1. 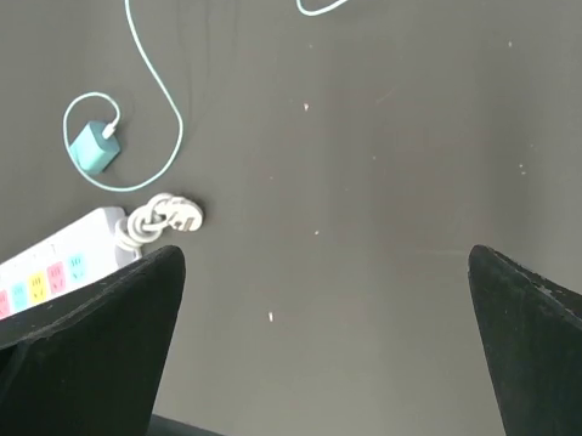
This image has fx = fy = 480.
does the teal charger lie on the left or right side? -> Left
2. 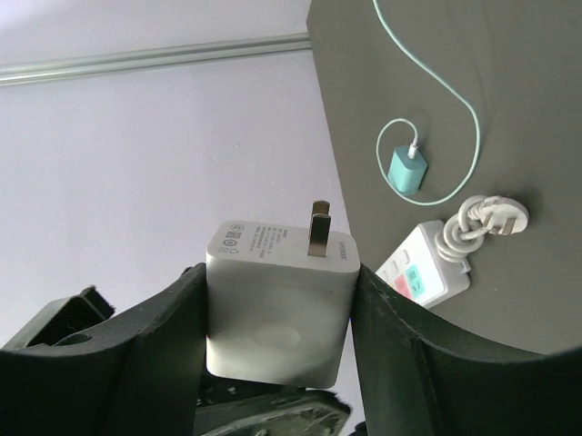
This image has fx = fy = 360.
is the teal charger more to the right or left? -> Right
